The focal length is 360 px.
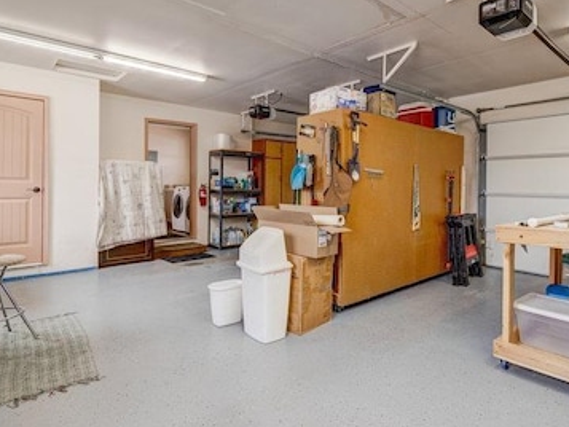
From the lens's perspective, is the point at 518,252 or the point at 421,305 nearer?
the point at 421,305

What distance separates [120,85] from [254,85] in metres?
2.12

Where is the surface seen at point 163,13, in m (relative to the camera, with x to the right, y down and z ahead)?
(-1.11, -1.89, 3.29)

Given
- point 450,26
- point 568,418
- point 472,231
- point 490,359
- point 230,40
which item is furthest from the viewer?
point 472,231

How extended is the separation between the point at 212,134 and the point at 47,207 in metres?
3.28

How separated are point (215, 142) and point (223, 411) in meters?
5.91

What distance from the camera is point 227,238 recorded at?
24.5 feet

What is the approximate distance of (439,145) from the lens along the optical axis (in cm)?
480

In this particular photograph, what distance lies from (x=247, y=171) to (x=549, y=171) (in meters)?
5.69

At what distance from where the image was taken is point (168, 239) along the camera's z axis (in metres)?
7.62

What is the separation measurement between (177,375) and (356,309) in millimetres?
1934

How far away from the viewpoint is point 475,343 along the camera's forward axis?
294 cm

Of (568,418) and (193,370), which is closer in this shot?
(568,418)

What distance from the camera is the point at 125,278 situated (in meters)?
5.32

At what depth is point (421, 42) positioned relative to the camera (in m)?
3.62

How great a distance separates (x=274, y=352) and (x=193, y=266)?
3313mm

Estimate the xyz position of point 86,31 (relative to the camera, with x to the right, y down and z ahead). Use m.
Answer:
(-2.03, -1.93, 3.77)

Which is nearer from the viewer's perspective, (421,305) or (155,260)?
(421,305)

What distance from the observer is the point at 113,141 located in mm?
6446

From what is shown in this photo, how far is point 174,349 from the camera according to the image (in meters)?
3.01

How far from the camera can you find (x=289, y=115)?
307 inches

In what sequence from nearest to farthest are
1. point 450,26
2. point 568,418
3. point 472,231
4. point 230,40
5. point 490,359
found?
point 568,418 < point 490,359 < point 450,26 < point 230,40 < point 472,231

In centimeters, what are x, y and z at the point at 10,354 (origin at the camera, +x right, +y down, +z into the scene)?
(-202, 103, 300)
